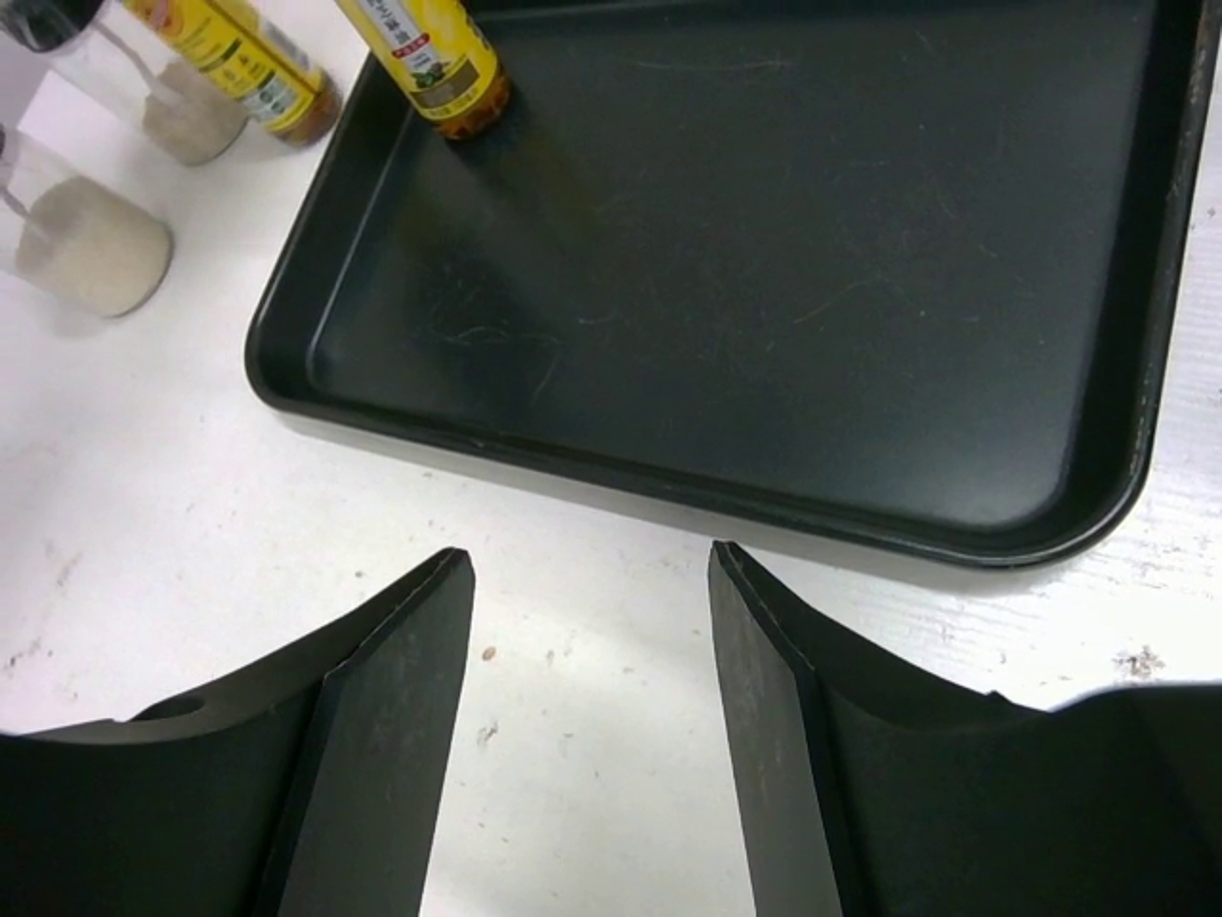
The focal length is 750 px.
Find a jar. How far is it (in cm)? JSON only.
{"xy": [79, 239], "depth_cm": 37.6}
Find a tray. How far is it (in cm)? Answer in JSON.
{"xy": [816, 266], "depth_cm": 26.8}
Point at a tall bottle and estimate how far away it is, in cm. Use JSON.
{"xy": [249, 58], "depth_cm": 35.4}
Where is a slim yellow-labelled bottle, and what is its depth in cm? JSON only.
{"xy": [430, 46], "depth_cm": 30.8}
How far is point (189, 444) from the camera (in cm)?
36.6
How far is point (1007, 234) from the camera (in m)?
0.245
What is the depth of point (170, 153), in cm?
42.9
